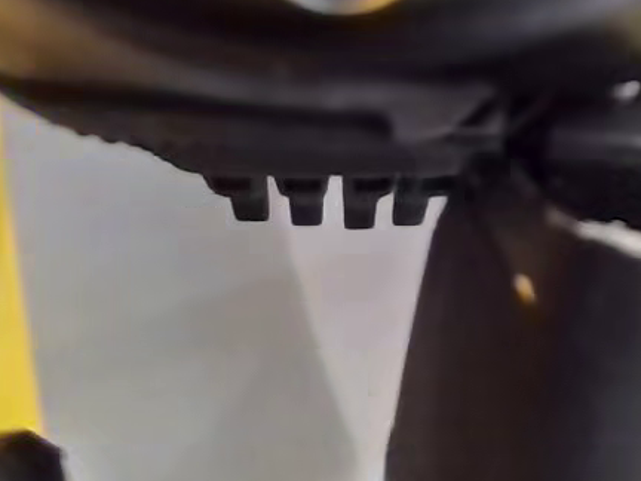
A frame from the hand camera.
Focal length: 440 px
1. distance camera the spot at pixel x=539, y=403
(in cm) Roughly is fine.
4
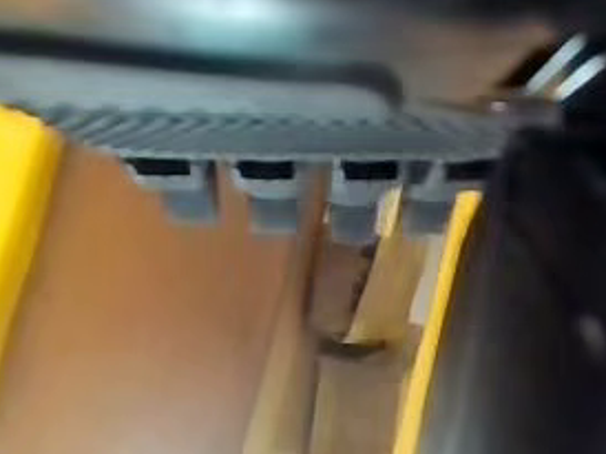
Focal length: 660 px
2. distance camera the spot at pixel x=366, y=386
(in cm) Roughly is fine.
50
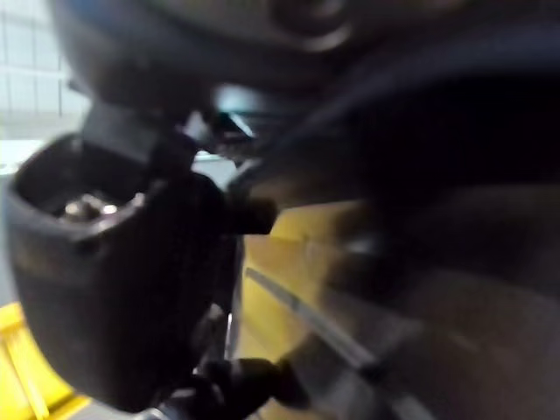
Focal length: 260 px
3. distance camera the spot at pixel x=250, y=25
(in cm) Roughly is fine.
5
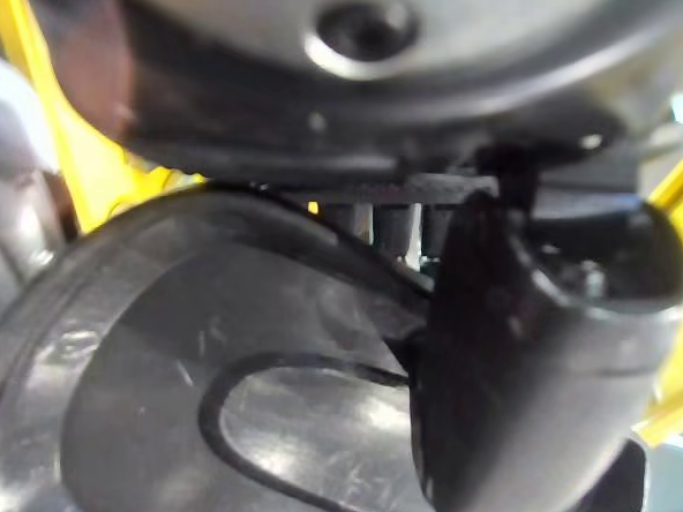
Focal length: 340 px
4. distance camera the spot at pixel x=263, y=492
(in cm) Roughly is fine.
11
